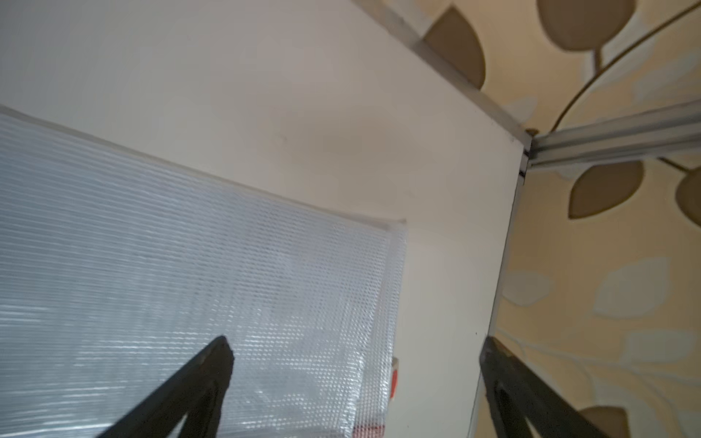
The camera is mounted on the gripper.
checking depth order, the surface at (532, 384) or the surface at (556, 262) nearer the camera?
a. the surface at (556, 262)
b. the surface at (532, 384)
b
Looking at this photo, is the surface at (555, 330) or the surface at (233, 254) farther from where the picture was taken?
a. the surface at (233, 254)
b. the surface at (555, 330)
b
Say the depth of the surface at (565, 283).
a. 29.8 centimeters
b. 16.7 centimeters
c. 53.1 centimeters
a
